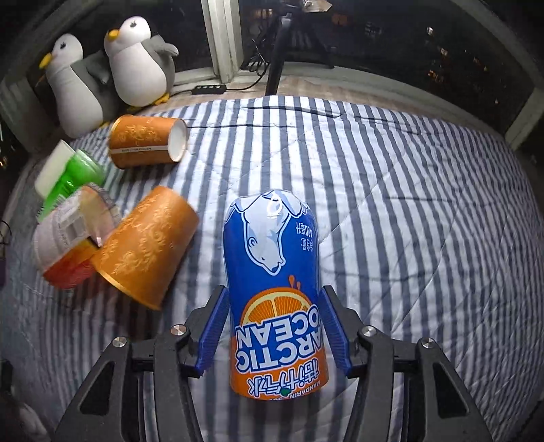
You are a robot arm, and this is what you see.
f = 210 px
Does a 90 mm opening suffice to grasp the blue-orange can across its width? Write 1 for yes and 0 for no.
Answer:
1
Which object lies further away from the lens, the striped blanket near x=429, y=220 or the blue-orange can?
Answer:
The striped blanket.
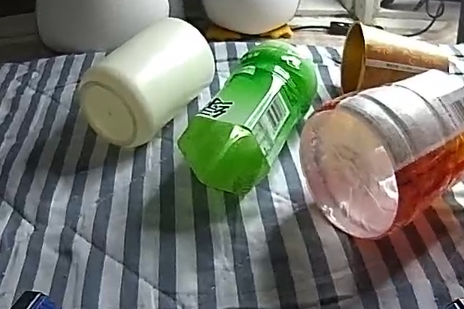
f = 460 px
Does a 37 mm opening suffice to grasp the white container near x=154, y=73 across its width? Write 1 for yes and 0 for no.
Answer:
0
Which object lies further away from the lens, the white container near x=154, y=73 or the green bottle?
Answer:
The white container.
